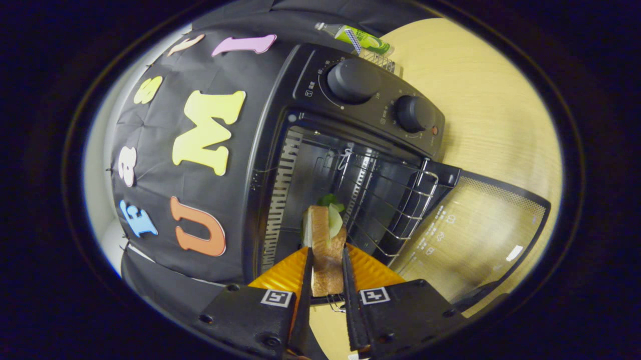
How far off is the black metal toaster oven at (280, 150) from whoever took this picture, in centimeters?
10.0
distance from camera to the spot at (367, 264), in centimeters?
10.1
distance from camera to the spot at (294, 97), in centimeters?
8.7
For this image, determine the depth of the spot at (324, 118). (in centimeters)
10.3
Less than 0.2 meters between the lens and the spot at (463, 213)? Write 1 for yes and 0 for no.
1
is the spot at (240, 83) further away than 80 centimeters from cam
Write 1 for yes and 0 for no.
0
